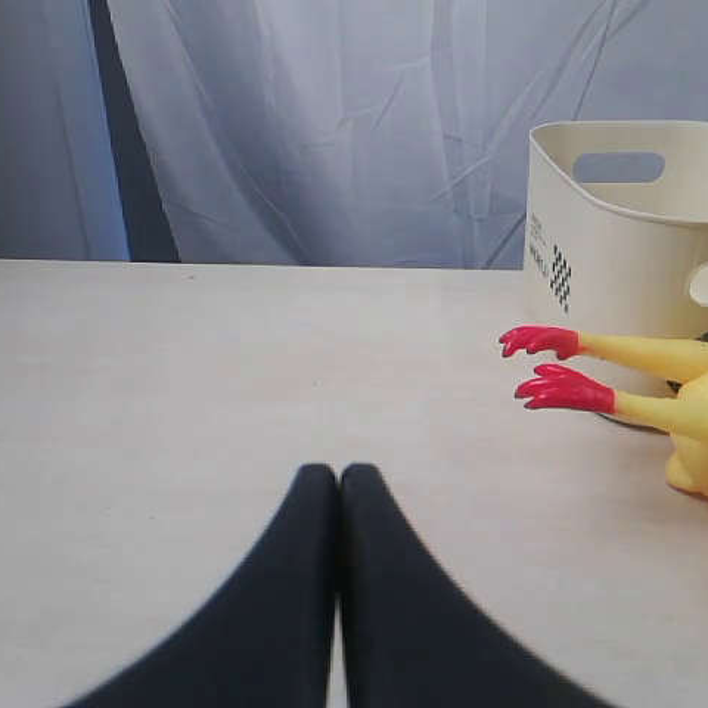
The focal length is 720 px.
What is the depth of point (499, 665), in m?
0.07
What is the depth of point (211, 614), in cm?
7.4
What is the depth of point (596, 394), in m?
0.35
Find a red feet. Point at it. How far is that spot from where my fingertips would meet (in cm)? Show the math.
Where the fingertips would meet: pixel (343, 514), depth ~ 12.0 cm
Red feet: pixel (559, 387), depth ~ 35.4 cm
Forward = object depth - fingertip depth = 35.4 - 12.0 = 23.4 cm
Right of the fingertips ~ 10.9 cm
Down from the fingertips ~ 0.0 cm
Straight-line distance = sqrt(forward**2 + right**2 + down**2) = sqrt(23.4**2 + 10.9**2 + 0.0**2) = 25.8 cm
